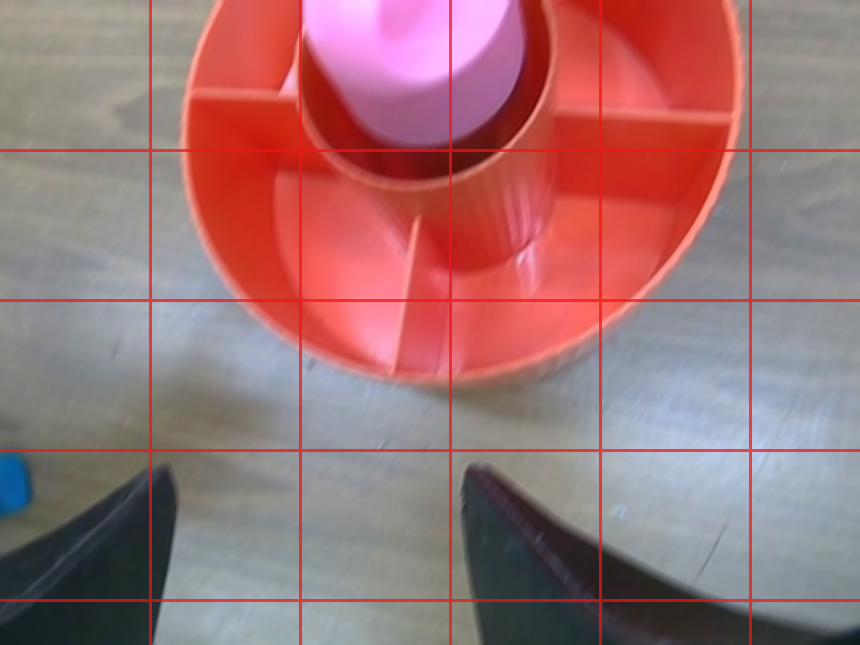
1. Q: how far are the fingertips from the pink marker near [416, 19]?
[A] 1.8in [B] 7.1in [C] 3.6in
[C]
